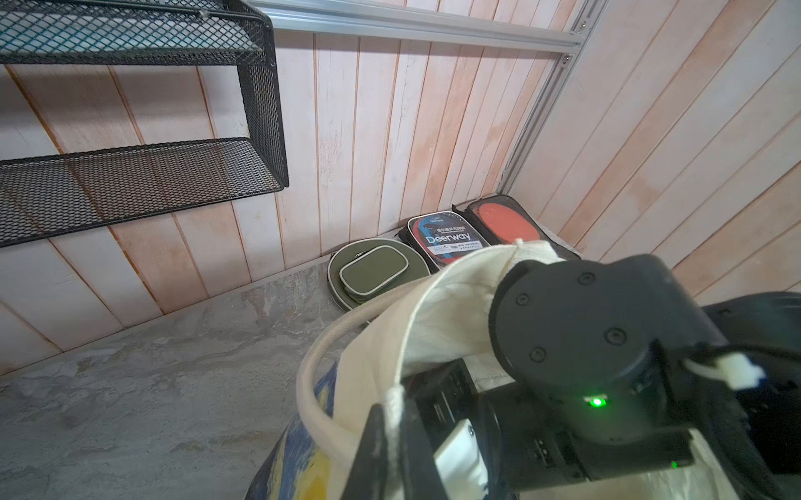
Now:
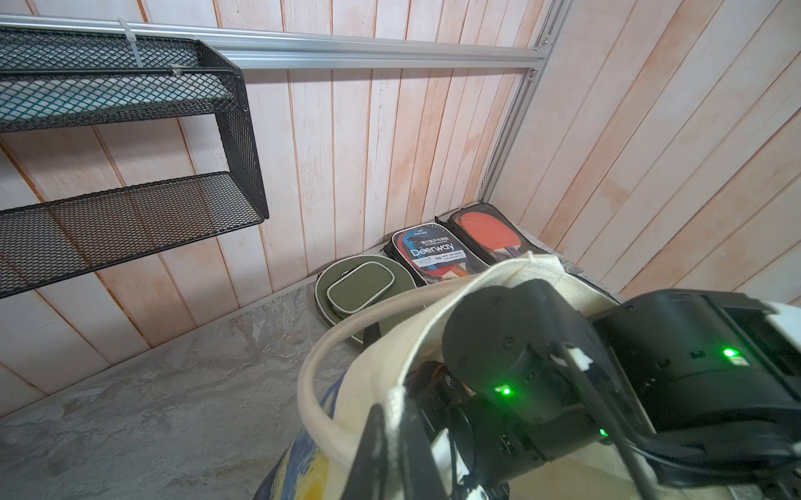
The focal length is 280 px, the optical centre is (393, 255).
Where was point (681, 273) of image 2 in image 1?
[709, 281]
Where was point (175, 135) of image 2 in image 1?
[197, 96]
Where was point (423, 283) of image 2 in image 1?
[437, 270]
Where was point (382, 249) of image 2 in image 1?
[397, 234]
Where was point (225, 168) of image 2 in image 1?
[246, 134]
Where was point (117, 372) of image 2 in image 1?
[130, 335]
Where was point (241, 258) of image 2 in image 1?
[256, 231]
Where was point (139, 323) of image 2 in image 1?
[153, 289]
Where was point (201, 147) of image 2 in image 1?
[222, 112]
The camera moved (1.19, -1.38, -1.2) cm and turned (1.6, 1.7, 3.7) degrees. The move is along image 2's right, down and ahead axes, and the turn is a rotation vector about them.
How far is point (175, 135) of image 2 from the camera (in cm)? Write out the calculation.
In image 1: (197, 96)
Lens distortion: small, but non-square pixels can throw off triangulation
Depth by eye ≈ 32.6 cm
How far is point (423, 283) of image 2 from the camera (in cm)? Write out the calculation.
In image 1: (437, 270)
Lens distortion: small
With the camera's turn undone = (437, 270) rotated by (-1.6, -1.7, -3.7) degrees = (430, 275)
Disparity in y = 275 - 283 = -8 px, too small to triangulate
Depth by eye ≈ 57.2 cm
